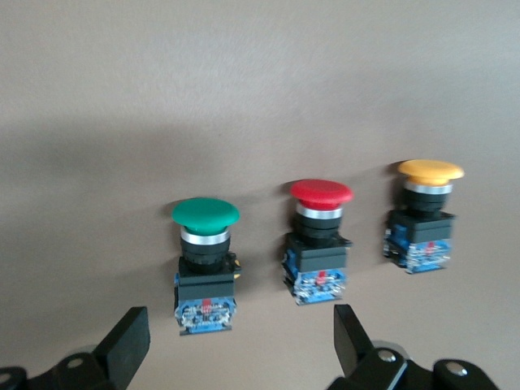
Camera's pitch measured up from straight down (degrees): 21°
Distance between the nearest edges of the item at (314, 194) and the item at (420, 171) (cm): 4.9 cm
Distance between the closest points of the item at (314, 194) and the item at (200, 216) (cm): 3.5 cm
